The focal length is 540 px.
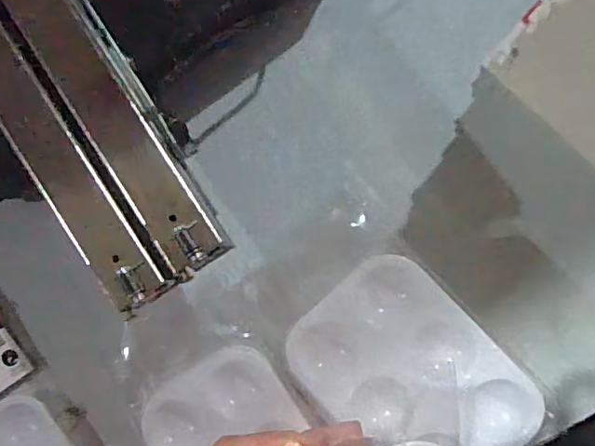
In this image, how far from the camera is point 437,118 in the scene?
349 mm

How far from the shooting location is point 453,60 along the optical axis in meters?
0.35

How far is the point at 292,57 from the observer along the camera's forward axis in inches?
13.76

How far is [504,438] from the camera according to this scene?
0.29 meters

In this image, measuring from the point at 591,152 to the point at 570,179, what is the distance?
0.02 m

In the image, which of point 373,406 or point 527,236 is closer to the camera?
point 373,406

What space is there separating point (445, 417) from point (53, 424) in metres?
0.24

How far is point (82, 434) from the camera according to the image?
0.33 meters

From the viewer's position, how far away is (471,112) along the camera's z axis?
349 mm

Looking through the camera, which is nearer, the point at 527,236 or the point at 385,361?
the point at 385,361

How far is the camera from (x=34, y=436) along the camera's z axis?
12.70 inches

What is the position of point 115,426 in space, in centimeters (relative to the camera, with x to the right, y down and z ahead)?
(-11.9, 13.4, 33.0)

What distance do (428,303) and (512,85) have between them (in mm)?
146

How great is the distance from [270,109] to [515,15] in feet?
0.49

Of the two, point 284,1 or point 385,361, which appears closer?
point 385,361

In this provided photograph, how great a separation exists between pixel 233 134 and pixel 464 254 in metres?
0.16

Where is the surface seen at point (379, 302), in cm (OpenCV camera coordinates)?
(4.1, 4.4, 29.2)

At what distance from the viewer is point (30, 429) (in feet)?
1.06

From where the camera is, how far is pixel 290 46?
349 mm

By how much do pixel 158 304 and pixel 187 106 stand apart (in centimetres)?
12.0

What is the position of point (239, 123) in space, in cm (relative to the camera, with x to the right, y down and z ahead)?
(-3.8, -5.9, 34.3)
